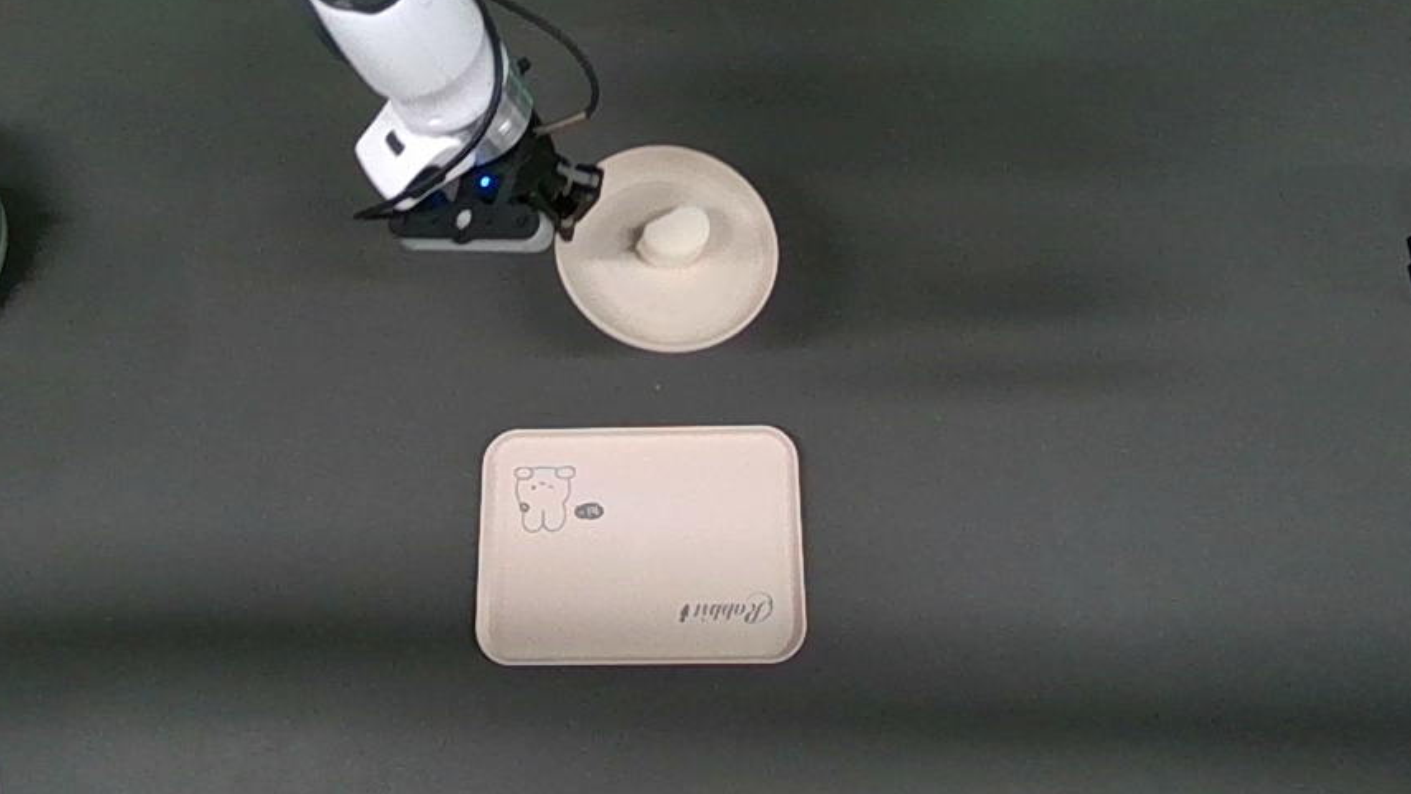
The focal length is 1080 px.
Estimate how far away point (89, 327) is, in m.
1.12
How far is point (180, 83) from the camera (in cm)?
121.9
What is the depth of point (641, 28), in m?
1.21
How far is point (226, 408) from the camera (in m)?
1.08
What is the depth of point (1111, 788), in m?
0.93
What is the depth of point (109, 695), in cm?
99.2
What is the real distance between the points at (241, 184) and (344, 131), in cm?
12.4
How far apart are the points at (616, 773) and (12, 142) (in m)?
0.94
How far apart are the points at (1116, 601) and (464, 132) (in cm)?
72.2
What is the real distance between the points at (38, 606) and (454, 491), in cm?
40.6
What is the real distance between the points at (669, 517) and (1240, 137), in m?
0.72
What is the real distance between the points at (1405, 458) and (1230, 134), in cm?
35.9
